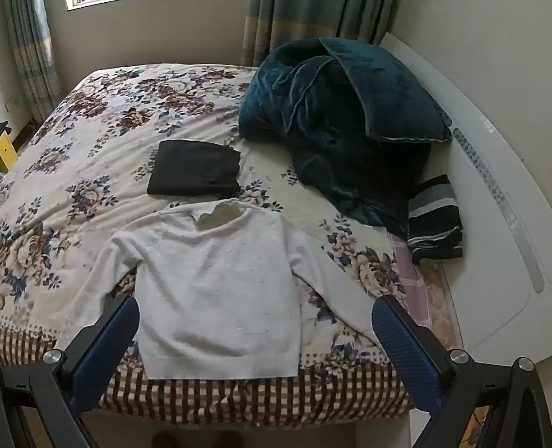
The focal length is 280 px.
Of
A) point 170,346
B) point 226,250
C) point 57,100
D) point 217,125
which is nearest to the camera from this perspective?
point 170,346

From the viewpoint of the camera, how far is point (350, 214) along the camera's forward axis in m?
0.902

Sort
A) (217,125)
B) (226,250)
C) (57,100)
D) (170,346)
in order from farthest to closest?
1. (57,100)
2. (217,125)
3. (226,250)
4. (170,346)

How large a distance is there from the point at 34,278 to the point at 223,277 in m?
0.576

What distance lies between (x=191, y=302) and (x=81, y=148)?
2.633 feet

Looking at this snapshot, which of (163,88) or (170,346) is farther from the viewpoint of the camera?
(163,88)

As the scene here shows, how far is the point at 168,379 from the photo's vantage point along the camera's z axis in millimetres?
511

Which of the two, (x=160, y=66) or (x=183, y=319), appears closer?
(x=183, y=319)

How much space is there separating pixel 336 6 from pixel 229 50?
75.1 centimetres

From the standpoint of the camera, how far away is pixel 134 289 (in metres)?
0.624

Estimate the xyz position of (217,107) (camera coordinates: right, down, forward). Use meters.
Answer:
(-0.256, -0.522, 1.122)

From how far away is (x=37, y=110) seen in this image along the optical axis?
4.465ft

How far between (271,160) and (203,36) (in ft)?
3.791

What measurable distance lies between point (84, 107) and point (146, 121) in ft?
1.423

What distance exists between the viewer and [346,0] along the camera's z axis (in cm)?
118.4

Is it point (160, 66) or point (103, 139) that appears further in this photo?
point (160, 66)

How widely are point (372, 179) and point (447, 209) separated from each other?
0.953ft

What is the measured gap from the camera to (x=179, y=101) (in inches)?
44.13

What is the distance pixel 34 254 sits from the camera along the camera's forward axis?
0.591 meters

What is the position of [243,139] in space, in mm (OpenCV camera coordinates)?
(-126, -329, 1024)

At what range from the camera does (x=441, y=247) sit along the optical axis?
2.556ft

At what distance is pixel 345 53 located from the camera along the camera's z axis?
3.108ft

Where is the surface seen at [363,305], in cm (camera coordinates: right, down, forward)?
(24.4, 22.7, 71.4)
